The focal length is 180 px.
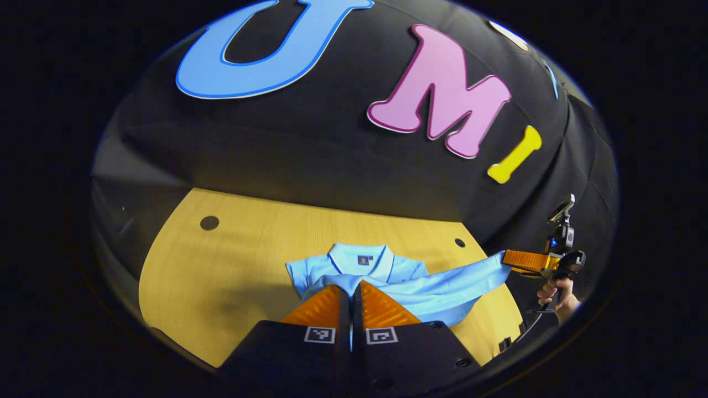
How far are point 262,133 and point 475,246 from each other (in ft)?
2.677

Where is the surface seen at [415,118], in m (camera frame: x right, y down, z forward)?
(0.119, -0.183, 0.290)

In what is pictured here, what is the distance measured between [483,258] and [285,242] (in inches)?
27.57

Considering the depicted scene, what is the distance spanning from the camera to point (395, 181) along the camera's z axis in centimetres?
42.3

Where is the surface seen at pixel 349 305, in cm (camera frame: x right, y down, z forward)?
(-0.3, 8.0, 10.1)

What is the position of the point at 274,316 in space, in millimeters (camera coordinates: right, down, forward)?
(-144, 234, 231)

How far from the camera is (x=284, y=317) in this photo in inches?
9.37

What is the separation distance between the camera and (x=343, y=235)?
47.1cm

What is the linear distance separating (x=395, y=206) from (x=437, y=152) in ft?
0.725

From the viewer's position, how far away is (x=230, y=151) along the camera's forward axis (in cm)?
29.5

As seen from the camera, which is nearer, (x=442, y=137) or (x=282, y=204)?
(x=442, y=137)

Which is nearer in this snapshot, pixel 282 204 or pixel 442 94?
pixel 442 94

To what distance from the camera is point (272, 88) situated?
21.0 centimetres

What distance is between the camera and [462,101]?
0.847 ft

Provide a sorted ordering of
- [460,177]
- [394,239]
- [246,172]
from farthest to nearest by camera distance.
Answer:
1. [394,239]
2. [460,177]
3. [246,172]

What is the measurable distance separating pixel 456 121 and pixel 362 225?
1.338 ft

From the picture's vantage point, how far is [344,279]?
0.130 meters

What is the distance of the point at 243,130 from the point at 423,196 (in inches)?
19.02

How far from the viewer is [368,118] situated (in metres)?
0.286

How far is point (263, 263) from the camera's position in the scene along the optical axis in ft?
1.063

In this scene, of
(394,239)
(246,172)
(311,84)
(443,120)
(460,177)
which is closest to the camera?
(311,84)

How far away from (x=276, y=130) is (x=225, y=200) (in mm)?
317

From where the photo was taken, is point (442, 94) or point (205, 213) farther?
point (205, 213)
